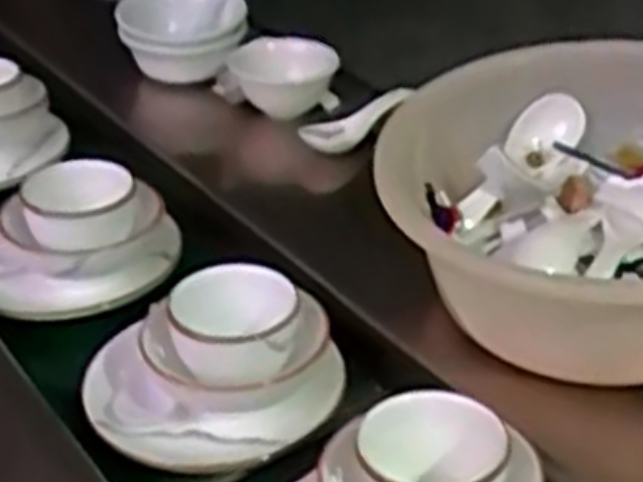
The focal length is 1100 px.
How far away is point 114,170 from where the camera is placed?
78.2 centimetres

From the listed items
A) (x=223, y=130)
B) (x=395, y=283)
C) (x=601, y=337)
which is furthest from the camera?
(x=223, y=130)

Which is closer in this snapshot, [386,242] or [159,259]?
[159,259]

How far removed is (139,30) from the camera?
3.316 feet

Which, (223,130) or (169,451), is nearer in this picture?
(169,451)

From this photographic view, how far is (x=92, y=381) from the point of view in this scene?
676 millimetres

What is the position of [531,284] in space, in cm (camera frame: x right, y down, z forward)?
(10.8, 2.2, 56.2)

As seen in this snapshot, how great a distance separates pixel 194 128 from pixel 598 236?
462 millimetres

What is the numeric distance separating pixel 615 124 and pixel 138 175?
0.340 metres

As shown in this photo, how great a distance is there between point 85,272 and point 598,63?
1.218 ft

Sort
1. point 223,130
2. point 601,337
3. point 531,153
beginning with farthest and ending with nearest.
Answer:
point 223,130, point 531,153, point 601,337

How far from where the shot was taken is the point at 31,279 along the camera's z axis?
2.531ft

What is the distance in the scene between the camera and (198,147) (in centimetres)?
103.1

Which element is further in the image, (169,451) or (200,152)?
(200,152)

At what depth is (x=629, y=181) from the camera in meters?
0.701

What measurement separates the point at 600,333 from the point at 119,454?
0.282m

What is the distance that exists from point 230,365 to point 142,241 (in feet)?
0.596

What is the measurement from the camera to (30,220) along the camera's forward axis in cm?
74.6

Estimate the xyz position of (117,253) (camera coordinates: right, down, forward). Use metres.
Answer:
(-0.138, 0.009, 0.755)

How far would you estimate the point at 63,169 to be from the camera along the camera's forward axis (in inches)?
31.01

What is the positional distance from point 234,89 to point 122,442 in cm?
38.4

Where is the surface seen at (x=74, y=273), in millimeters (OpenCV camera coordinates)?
(-164, 22, 743)

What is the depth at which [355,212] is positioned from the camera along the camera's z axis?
35.22 inches
